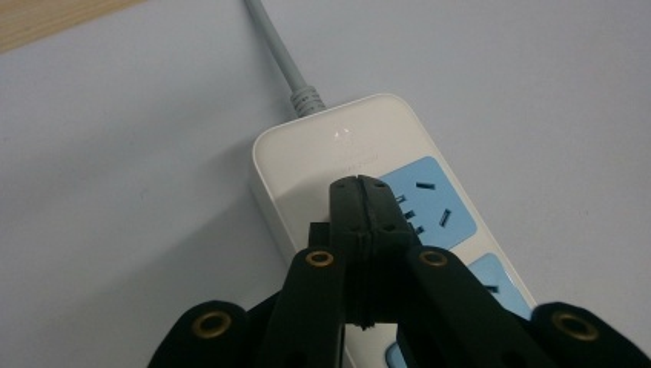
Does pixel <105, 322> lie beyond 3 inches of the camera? Yes
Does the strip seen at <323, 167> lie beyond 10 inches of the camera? No
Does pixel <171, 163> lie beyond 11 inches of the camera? No
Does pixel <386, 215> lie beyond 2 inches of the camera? Yes
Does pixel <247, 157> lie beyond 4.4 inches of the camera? Yes
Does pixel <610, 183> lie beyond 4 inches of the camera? Yes
